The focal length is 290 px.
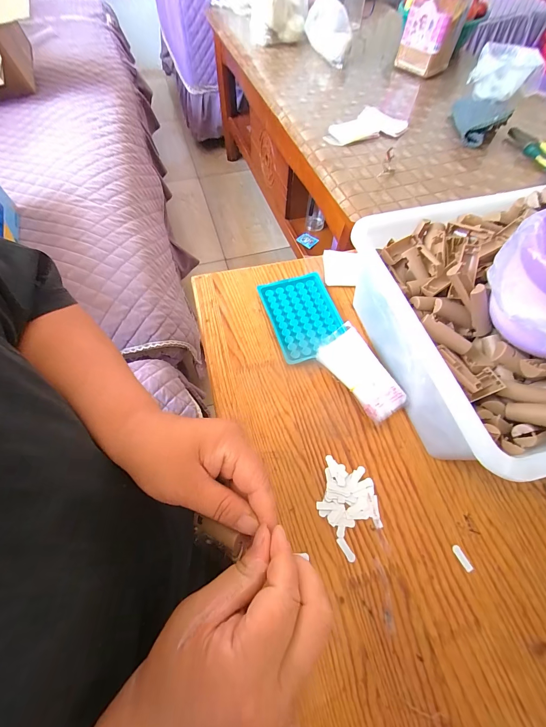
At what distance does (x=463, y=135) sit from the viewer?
66.4 cm

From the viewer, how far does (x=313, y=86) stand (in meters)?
0.834

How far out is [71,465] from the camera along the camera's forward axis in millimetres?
179

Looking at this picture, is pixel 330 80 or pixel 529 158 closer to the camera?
pixel 529 158

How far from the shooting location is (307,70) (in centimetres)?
88.6

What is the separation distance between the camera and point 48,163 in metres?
0.671

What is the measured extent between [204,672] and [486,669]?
257 mm

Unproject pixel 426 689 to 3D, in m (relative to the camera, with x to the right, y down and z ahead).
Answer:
(0.124, 0.263, 0.231)

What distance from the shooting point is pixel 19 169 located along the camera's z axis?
2.170 ft

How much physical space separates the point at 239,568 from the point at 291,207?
1.054m

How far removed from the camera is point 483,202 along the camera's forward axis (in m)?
0.336

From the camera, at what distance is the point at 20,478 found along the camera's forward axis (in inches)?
6.22

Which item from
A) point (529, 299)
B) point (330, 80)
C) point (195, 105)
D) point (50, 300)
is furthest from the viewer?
point (195, 105)

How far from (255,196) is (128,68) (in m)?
0.618

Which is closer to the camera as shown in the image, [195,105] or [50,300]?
[50,300]

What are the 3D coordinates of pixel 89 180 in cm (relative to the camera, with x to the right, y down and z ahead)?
(-42.0, -42.0, 65.7)

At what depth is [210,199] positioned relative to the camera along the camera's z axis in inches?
54.02

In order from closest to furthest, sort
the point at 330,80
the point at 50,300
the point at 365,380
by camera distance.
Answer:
1. the point at 50,300
2. the point at 365,380
3. the point at 330,80

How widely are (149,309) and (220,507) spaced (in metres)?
0.482

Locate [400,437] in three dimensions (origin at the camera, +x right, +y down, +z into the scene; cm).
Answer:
(14.6, 8.4, 32.6)

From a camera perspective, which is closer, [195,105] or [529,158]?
[529,158]

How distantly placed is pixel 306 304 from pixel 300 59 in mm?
1029

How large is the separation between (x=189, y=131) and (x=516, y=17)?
1.842 metres
